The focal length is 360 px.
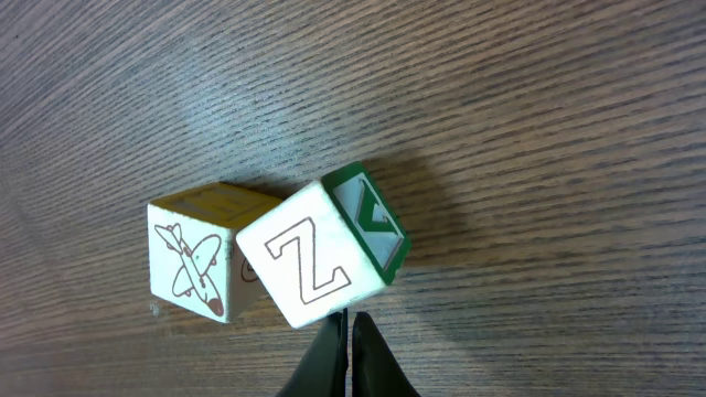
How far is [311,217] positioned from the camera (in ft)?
0.272

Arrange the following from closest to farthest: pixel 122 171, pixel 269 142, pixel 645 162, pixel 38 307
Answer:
pixel 645 162 < pixel 269 142 < pixel 122 171 < pixel 38 307

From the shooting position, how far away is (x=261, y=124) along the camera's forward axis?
0.379 feet

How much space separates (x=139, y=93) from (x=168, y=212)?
5.9 cm

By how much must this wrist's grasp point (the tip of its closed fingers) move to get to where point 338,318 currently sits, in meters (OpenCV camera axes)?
(-0.003, -0.006, -0.009)

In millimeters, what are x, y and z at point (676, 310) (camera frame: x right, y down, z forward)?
(81, 28, 88)

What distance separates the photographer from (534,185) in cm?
9.2

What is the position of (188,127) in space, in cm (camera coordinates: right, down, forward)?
(-5.7, -2.5, 12.6)

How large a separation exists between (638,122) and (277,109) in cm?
9.5

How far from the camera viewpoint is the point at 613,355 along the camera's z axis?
96 millimetres

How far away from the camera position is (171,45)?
4.73 inches

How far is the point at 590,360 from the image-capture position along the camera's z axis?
0.322ft

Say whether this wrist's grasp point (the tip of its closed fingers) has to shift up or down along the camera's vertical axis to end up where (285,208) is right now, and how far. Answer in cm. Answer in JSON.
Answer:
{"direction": "up", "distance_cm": 3.2}

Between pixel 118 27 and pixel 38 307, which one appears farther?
pixel 38 307

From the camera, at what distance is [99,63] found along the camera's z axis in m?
0.133

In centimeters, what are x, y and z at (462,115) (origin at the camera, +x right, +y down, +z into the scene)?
(3.0, -2.2, 9.4)

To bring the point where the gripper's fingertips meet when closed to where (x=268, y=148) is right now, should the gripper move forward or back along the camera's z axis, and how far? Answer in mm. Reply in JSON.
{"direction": "forward", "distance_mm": 22}

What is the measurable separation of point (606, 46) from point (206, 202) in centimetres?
11.0

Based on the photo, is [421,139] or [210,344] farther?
[210,344]

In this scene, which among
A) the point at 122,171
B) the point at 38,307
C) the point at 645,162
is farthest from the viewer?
the point at 38,307

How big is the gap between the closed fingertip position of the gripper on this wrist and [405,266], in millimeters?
27

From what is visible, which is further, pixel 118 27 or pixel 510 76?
pixel 118 27

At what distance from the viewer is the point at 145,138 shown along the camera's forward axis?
0.442 ft

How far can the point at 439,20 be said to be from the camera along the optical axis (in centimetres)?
9.0

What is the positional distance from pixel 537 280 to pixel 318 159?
72 millimetres

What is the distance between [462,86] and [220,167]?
8.4 cm

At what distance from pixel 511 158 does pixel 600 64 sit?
0.028 m
